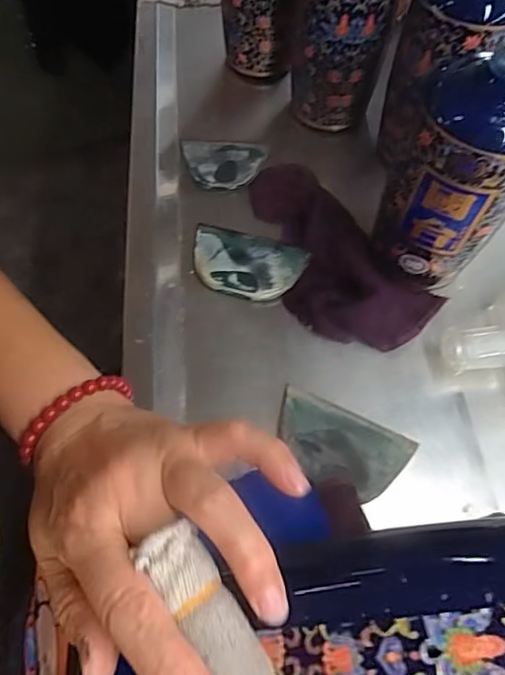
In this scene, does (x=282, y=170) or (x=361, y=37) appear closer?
(x=361, y=37)

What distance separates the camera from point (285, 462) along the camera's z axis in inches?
8.96

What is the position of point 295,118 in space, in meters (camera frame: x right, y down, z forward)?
(0.042, -0.213, 0.487)

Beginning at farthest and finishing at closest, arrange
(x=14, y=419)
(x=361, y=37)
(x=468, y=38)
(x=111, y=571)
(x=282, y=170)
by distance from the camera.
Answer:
(x=282, y=170) → (x=361, y=37) → (x=468, y=38) → (x=14, y=419) → (x=111, y=571)

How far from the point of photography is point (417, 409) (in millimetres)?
380

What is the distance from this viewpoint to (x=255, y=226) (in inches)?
17.15

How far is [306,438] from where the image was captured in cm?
35.8

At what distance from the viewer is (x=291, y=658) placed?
0.697 ft

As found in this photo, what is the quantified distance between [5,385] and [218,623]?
0.162 meters

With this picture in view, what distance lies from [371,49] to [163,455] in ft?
1.179

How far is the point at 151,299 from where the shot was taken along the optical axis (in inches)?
15.85

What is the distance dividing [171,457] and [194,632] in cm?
6.2

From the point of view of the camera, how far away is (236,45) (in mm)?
485

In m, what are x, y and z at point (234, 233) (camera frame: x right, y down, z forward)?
(-0.015, -0.088, 0.428)

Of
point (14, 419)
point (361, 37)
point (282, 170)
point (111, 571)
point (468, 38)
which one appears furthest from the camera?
point (282, 170)

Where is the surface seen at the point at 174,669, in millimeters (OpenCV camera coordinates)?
(-26, 106, 190)

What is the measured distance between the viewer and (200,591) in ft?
0.678

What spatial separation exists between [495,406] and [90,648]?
0.984ft

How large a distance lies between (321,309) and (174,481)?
203mm

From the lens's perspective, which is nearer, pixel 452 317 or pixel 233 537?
pixel 233 537

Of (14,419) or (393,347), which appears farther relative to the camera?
(393,347)

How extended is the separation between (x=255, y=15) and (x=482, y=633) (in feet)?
1.556

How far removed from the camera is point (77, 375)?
29.3 centimetres
